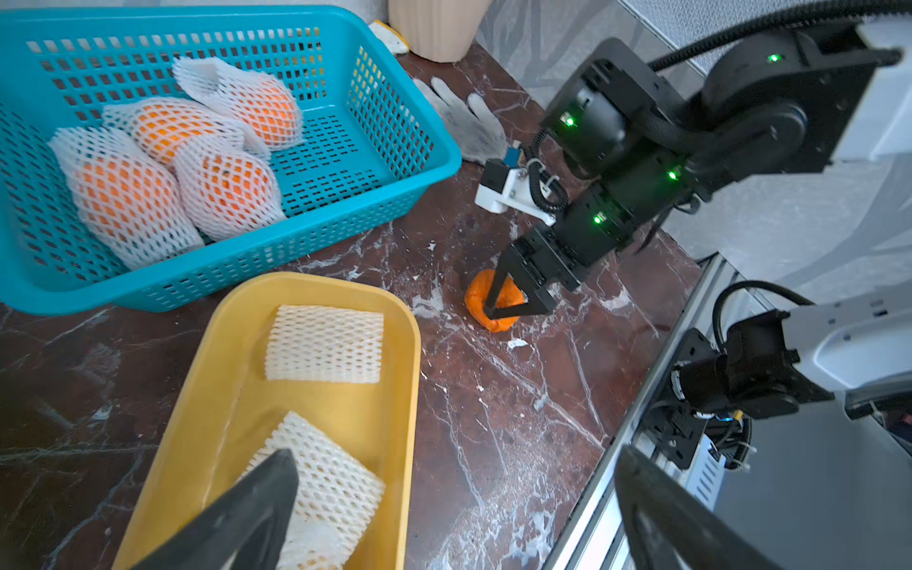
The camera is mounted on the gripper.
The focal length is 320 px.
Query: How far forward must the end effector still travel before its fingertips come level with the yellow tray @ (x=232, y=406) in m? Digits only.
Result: 0.136
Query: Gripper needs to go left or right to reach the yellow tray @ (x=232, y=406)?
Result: left
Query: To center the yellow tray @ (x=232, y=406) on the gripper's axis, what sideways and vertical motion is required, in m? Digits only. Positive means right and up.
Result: [-0.189, -0.122]
